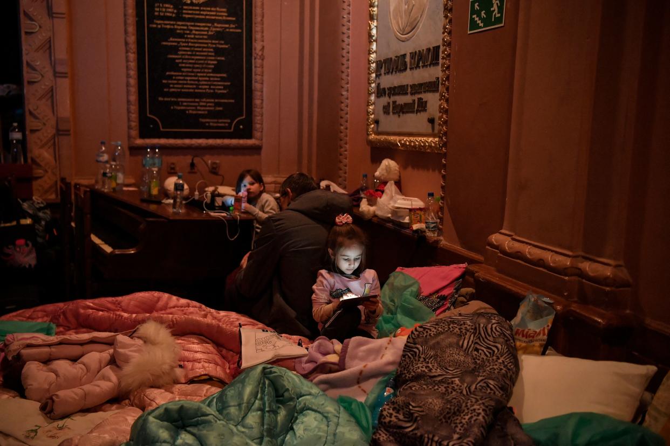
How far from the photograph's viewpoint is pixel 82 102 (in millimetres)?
4828

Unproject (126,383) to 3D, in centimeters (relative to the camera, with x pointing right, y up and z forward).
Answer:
(-73, -56, 220)

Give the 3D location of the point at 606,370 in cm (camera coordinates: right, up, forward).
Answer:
(79, -43, 184)

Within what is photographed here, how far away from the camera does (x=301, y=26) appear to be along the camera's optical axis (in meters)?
5.27

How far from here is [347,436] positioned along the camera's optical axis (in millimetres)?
1766

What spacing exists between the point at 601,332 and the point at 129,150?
13.2 ft

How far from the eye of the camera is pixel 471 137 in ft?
9.84

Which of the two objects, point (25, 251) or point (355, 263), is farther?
point (25, 251)

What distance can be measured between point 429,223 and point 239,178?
1.60 meters

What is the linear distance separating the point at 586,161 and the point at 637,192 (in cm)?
19

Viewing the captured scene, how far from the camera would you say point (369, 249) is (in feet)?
13.3

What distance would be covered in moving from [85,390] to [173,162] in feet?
10.7

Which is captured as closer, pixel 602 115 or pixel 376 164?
pixel 602 115

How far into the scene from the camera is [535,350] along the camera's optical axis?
2.18 meters

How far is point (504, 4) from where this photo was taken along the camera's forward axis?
272 cm

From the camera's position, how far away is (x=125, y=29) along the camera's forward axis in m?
4.89

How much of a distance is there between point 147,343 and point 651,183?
1859mm

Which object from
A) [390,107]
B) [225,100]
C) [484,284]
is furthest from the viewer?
[225,100]

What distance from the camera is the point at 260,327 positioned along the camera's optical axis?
2.91m

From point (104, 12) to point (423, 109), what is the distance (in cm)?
271

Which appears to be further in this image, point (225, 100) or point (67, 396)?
point (225, 100)

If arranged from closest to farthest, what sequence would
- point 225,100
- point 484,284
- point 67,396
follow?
point 67,396 < point 484,284 < point 225,100

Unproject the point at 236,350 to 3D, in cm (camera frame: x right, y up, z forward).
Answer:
(-42, -55, 271)
